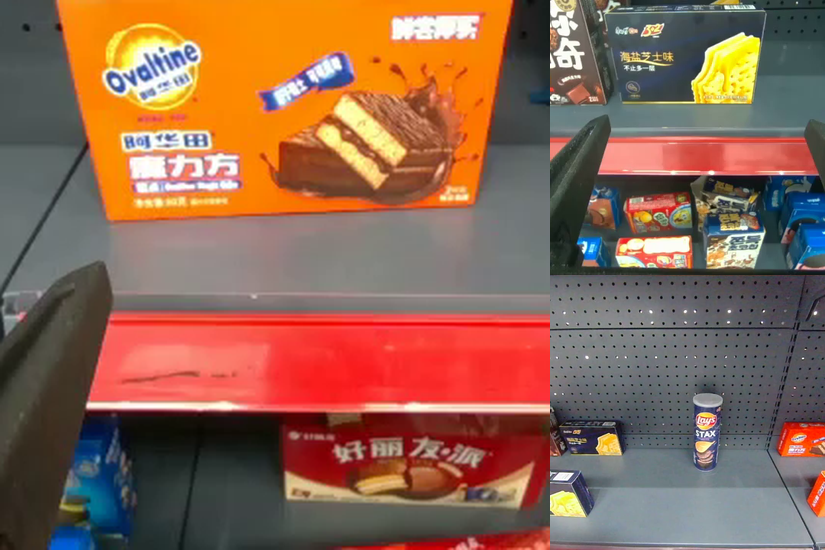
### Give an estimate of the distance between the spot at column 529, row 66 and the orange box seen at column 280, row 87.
258 mm

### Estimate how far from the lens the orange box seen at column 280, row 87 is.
273 mm

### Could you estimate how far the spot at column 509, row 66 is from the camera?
450 mm

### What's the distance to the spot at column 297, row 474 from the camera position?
577 mm

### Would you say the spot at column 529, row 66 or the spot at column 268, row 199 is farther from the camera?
the spot at column 529, row 66

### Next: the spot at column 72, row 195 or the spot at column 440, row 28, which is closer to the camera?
the spot at column 440, row 28

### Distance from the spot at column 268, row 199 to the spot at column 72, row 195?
102 mm

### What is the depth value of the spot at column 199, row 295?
260 mm

